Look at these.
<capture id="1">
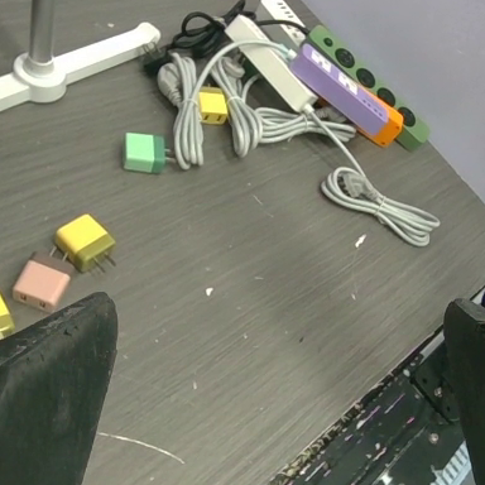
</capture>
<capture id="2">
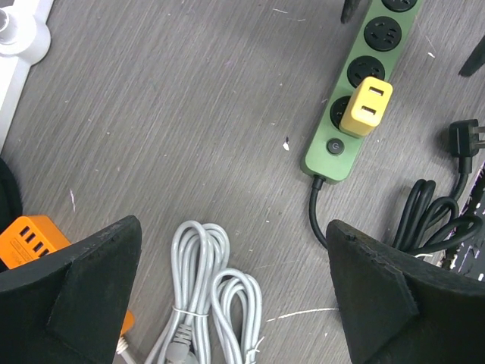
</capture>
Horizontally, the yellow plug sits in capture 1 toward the left.
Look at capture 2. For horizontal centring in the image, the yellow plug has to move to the left.
